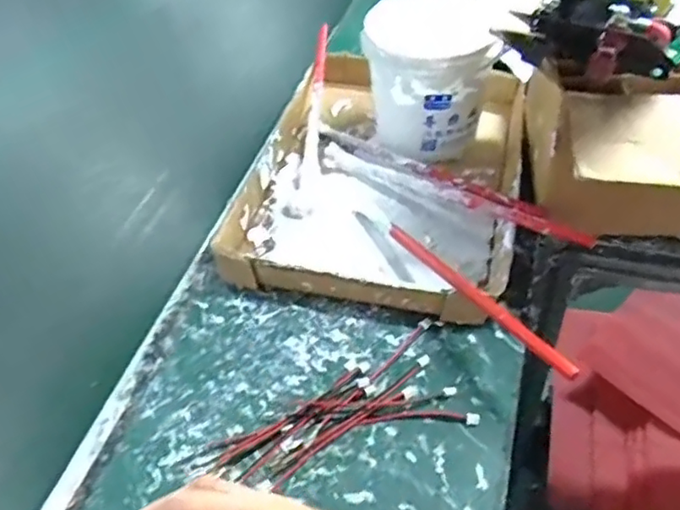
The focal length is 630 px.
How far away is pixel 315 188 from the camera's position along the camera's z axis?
0.593 meters

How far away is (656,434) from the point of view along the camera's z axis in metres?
0.860

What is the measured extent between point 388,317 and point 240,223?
6.40 inches

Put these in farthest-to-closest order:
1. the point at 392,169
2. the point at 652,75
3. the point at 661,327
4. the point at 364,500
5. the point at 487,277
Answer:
the point at 661,327 > the point at 392,169 > the point at 487,277 > the point at 652,75 > the point at 364,500

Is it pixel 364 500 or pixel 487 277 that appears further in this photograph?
pixel 487 277

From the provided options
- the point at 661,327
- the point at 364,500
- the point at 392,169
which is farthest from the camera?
the point at 661,327

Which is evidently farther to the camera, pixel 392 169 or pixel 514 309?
pixel 392 169

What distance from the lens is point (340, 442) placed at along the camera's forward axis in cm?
42.6

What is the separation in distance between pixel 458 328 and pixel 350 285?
8.9 centimetres

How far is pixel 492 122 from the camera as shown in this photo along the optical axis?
65.5cm

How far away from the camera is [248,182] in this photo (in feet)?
1.889

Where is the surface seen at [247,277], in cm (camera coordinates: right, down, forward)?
(-7.6, 1.8, 51.6)

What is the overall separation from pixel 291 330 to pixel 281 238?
102 mm

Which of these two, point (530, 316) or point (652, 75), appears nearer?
point (652, 75)

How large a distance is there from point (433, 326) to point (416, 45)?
24.5 cm

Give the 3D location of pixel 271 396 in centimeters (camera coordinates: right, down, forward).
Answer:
(-5.0, 10.3, 45.6)

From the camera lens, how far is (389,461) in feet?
1.366

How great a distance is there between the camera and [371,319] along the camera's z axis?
19.42 inches

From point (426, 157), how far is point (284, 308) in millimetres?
213

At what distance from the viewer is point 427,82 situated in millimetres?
548

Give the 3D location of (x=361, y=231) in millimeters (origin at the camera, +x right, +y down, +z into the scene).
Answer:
(20, -21, 556)

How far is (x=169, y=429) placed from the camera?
1.457 feet

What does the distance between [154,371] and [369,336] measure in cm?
16.5
